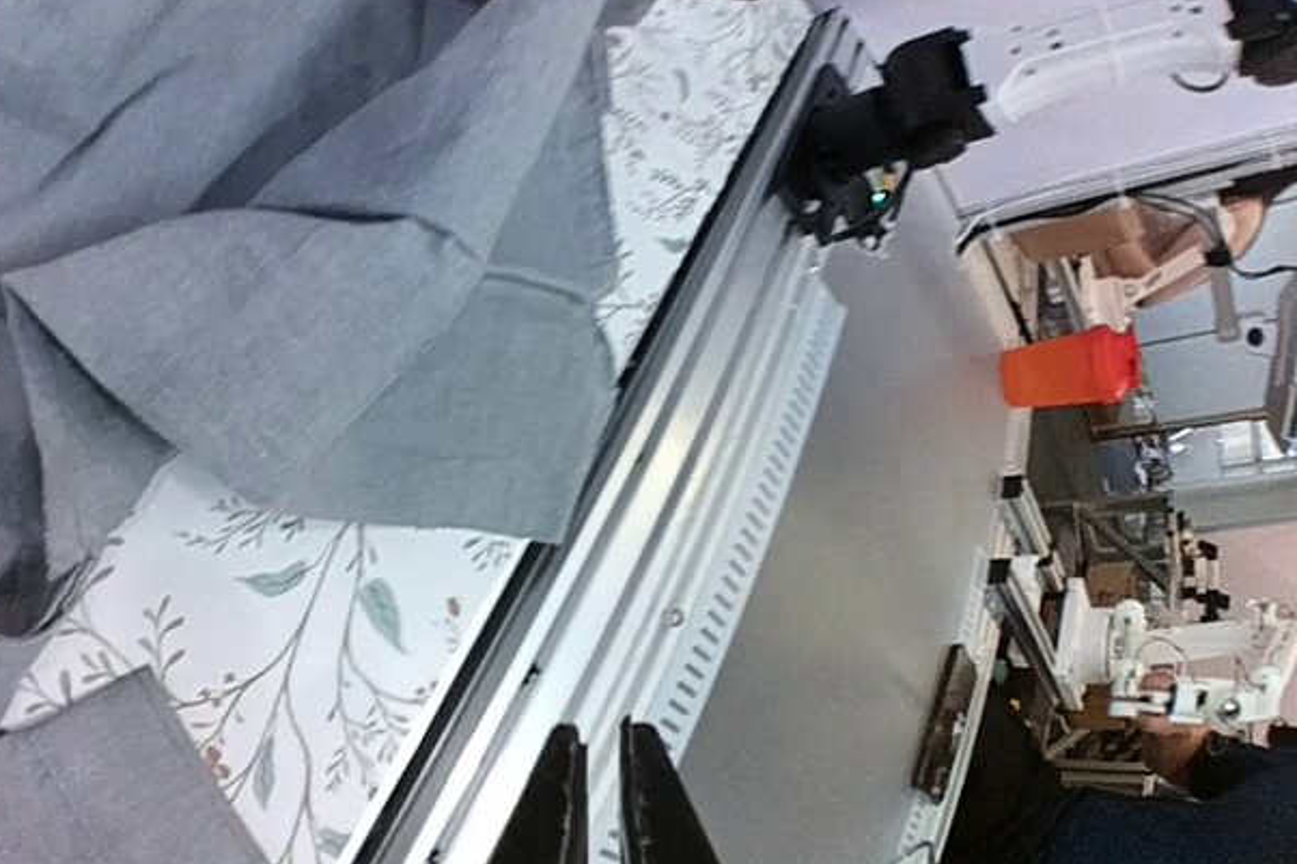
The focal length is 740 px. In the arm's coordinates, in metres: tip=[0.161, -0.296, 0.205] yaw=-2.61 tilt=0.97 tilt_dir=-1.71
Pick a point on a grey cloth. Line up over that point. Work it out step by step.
Grey cloth: pixel (121, 817)
Going straight down, the gripper lands at: (243, 625)
Offset right in the image: about -0.048 m
Offset up in the image: about -0.074 m
Image right, in the arm's axes = (cos(yaw), sin(yaw)) = (cos(-2.61), sin(-2.61)) = (-0.862, -0.507)
Image up, in the arm's axes = (-sin(yaw), cos(yaw)) = (0.507, -0.862)
Move = offset right * image right + offset up * image up = -0.048 * (-0.862, -0.507) + (-0.074) * (0.507, -0.862) = (0.004, 0.088) m
New position = tip + move = (0.161, -0.296) + (0.004, 0.088) = (0.165, -0.208) m
Length of the move = sqrt(0.004^2 + 0.088^2) = 0.088 m
Lined up before moving (within 0.02 m)? 0.088 >= 0.02, so no
